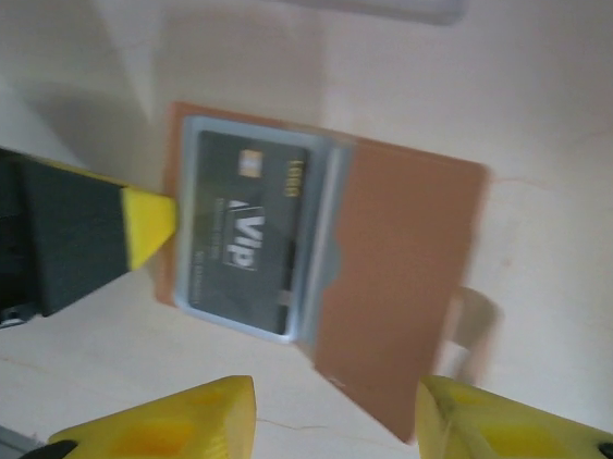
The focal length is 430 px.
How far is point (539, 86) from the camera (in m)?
0.16
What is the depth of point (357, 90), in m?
0.18
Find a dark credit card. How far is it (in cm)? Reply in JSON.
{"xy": [248, 187], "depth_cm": 18.8}
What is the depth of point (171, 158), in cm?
20.6
